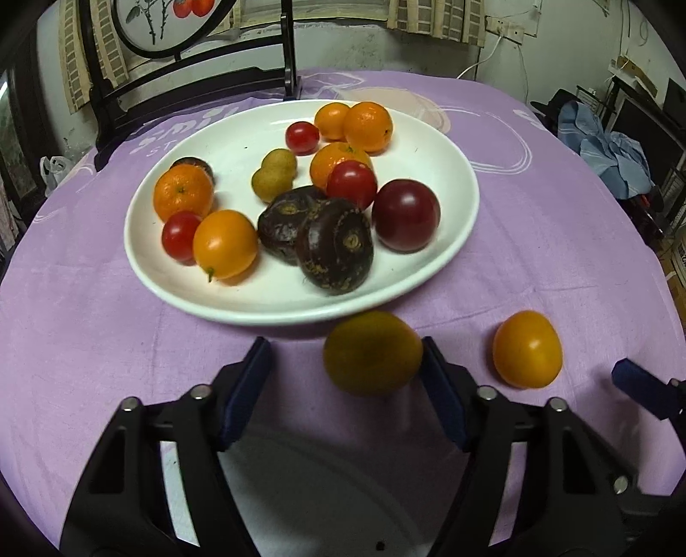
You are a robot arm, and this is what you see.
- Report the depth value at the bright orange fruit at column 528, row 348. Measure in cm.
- 9.3 cm
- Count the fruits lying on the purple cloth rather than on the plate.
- There are two fruits off the plate.
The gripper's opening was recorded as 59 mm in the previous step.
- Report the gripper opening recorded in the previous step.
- The recorded gripper opening was 59 mm.
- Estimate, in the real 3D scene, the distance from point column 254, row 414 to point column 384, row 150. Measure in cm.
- 22.7 cm
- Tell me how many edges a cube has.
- A cube has 12 edges.
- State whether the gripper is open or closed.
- It is open.
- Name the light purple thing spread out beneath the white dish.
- It is a tablecloth.
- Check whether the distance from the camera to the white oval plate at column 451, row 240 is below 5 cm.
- No
